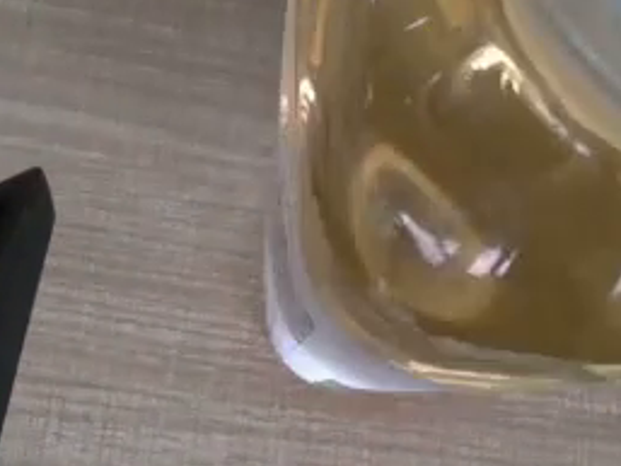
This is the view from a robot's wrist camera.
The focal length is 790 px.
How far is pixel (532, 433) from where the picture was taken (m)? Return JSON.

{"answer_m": 0.20}

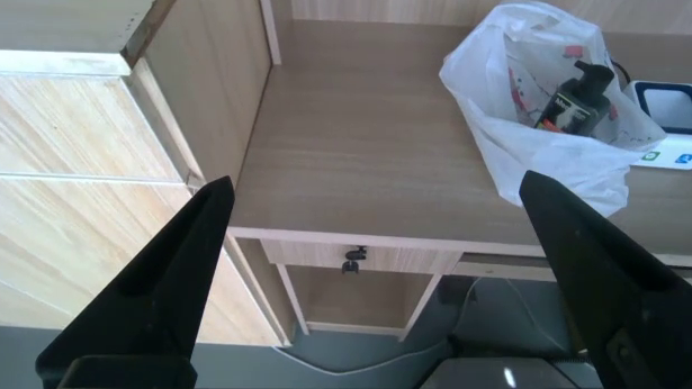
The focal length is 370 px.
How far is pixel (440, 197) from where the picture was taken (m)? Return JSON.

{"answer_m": 0.50}

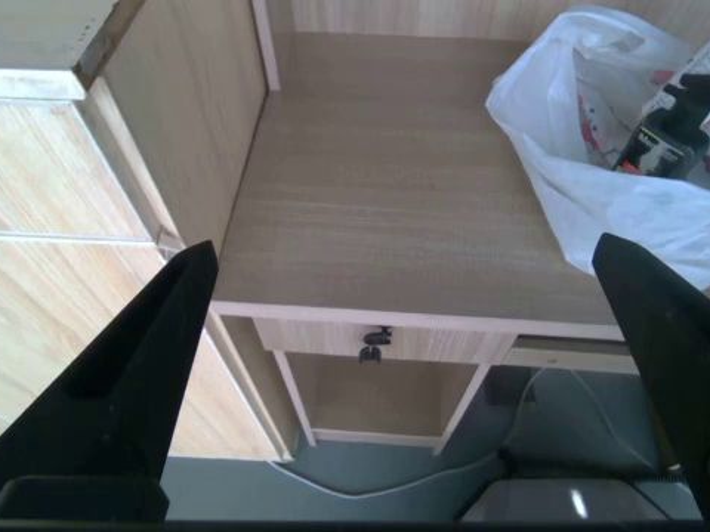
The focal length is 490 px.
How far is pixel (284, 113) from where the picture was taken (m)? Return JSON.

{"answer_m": 0.63}

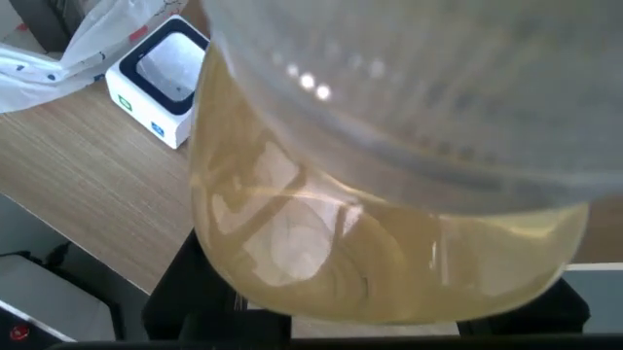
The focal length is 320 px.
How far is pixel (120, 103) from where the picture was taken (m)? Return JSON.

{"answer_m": 0.35}

